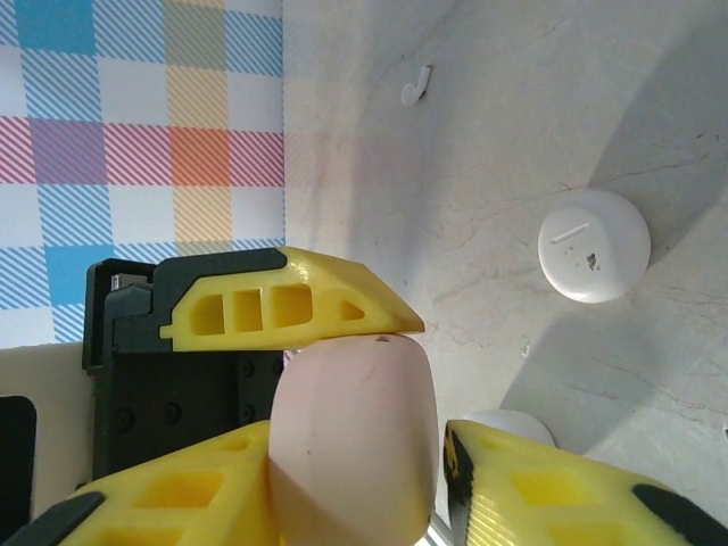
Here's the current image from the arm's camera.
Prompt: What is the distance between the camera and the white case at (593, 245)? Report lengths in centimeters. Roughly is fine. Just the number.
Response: 19

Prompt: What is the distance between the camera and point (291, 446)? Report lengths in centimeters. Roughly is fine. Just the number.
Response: 7

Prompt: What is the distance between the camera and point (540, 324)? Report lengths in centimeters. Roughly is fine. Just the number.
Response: 24

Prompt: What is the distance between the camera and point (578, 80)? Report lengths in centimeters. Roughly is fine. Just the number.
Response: 21

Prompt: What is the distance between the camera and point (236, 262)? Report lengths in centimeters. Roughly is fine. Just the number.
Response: 12

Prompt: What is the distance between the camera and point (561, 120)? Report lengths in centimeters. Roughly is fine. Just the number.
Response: 22

